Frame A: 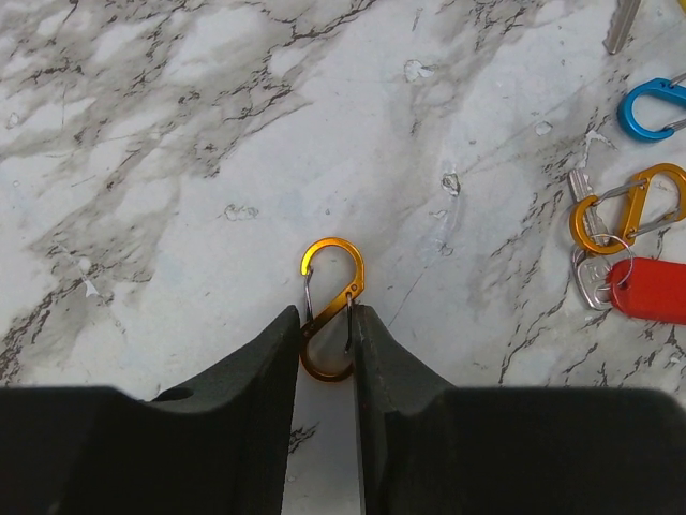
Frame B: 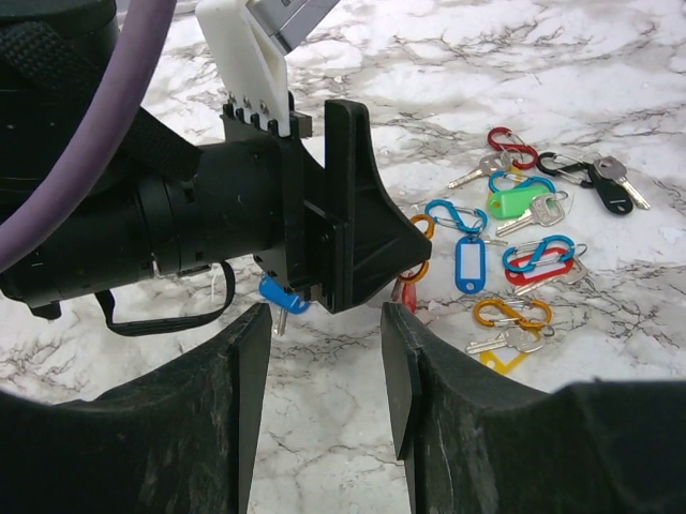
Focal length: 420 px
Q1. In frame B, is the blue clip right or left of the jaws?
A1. right

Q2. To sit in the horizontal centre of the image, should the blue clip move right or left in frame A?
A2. left

